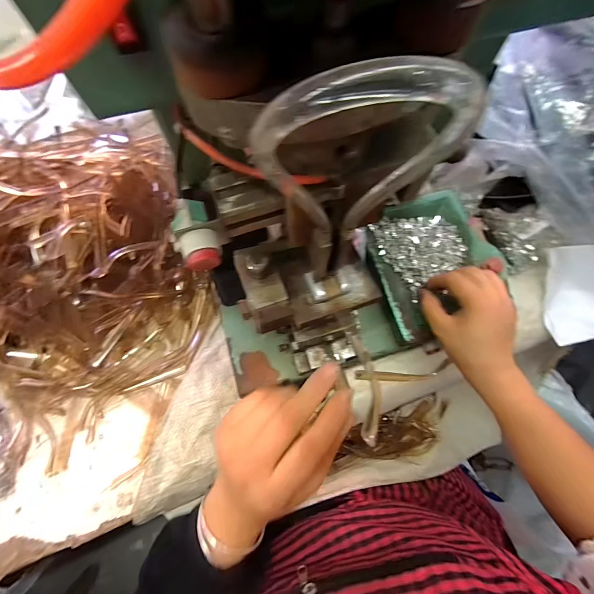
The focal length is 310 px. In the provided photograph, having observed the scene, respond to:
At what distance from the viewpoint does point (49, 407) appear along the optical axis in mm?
429

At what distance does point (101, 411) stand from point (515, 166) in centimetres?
74.1

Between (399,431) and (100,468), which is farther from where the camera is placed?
(399,431)

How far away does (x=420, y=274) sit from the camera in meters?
0.44

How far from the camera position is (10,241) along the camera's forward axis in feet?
1.27

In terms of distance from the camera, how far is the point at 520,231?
1.878ft

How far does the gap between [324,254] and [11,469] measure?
1.590 ft

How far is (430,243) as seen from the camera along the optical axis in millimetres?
456

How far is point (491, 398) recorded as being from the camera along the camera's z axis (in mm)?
335

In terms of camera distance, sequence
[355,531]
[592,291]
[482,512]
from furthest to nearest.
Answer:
[592,291] → [482,512] → [355,531]

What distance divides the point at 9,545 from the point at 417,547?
0.47m

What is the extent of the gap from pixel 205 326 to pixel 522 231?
22.67 inches

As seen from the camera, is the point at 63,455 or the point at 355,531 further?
the point at 63,455

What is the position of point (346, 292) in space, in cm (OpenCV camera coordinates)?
(4.2, -0.4, 26.8)

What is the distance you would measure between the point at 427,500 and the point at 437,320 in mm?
226

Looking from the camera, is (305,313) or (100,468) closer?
(305,313)

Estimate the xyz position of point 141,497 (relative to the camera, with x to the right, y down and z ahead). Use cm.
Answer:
(-18.4, 23.7, 37.3)

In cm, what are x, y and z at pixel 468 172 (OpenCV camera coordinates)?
(29.0, -21.1, 53.2)

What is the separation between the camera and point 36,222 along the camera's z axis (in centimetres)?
38.3

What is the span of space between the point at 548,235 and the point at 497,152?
0.20m

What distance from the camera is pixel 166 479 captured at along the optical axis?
378mm

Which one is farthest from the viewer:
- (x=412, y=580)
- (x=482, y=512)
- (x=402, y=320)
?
(x=482, y=512)

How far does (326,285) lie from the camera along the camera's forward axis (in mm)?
268
